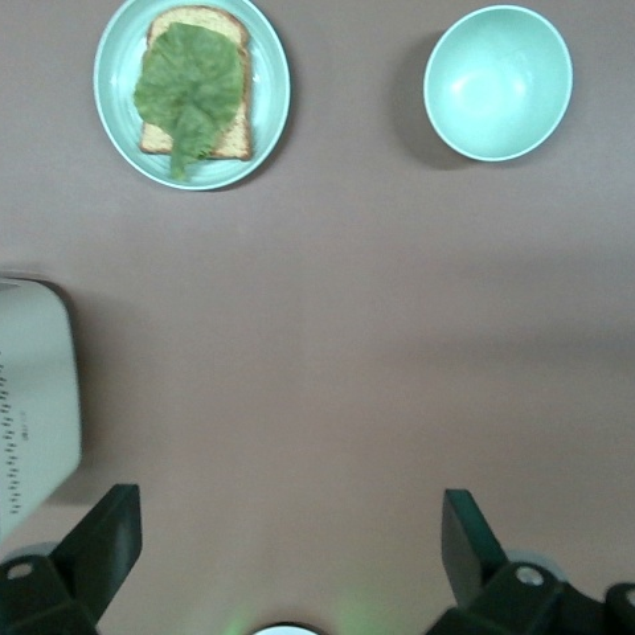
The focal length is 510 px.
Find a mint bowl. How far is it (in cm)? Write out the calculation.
Pixel: (498, 84)
Edge pixels: (446, 31), (551, 135)
Size in pixels = sqrt((551 - 446)**2 + (135 - 31)**2) = 148 px
Real size ~ 13.7 cm
Distance = focal length * real size / size in pixels = 510 * 13.7 / 148 = 47.2 cm
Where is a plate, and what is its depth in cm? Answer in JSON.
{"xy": [117, 65], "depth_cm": 52.0}
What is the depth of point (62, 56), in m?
0.535
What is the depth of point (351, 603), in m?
0.677
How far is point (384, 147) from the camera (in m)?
0.541
